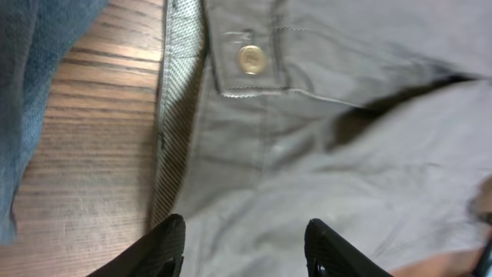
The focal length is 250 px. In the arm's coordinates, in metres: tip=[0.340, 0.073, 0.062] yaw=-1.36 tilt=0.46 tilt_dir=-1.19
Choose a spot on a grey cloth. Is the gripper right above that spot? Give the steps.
Grey cloth: pixel (323, 169)
Spot straight below the gripper: (196, 156)
Gap right in the picture ≈ 0.099 m
Gap up in the picture ≈ -0.029 m
Picture right, in the arm's axes = (cos(yaw), sin(yaw)) = (cos(-1.36), sin(-1.36)) = (0.209, -0.978)
Picture up, in the arm's axes = (-sin(yaw), cos(yaw)) = (0.978, 0.209)
Move = gap right · picture right + gap up · picture up = 0.099 · (0.209, -0.978) + (-0.029) · (0.978, 0.209) = (-0.008, -0.103) m
Goal = tip + move = (0.340, 0.073) + (-0.008, -0.103) = (0.332, -0.030) m
Distance to move = √((-0.008)² + (-0.103)²) = 0.103 m
Lined up (within 0.02 m)? 0.103 ≥ 0.02, so no
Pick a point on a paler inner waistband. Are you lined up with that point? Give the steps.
Paler inner waistband: pixel (179, 115)
Spot straight below the gripper: (196, 156)
Gap right in the picture ≈ -0.007 m
Gap up in the picture ≈ 0.025 m
Picture right, in the arm's axes = (cos(yaw), sin(yaw)) = (cos(-1.36), sin(-1.36)) = (0.209, -0.978)
Picture up, in the arm's axes = (-sin(yaw), cos(yaw)) = (0.978, 0.209)
Move = gap right · picture right + gap up · picture up = -0.007 · (0.209, -0.978) + 0.025 · (0.978, 0.209) = (0.023, 0.012) m
Goal = tip + move = (0.340, 0.073) + (0.023, 0.012) = (0.363, 0.085) m
Distance to move = √(0.023² + 0.012²) = 0.026 m
Lined up (within 0.02 m)? 0.026 ≥ 0.02, so no
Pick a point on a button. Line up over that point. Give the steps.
Button: pixel (249, 60)
Spot straight below the gripper: (196, 156)
Gap right in the picture ≈ 0.036 m
Gap up in the picture ≈ 0.055 m
Picture right, in the arm's axes = (cos(yaw), sin(yaw)) = (cos(-1.36), sin(-1.36)) = (0.209, -0.978)
Picture up, in the arm's axes = (-sin(yaw), cos(yaw)) = (0.978, 0.209)
Move = gap right · picture right + gap up · picture up = 0.036 · (0.209, -0.978) + 0.055 · (0.978, 0.209) = (0.061, -0.024) m
Goal = tip + move = (0.340, 0.073) + (0.061, -0.024) = (0.401, 0.049) m
Distance to move = √(0.061² + (-0.024)²) = 0.066 m
Already lined up (within 0.02 m)? 0.066 ≥ 0.02, so no
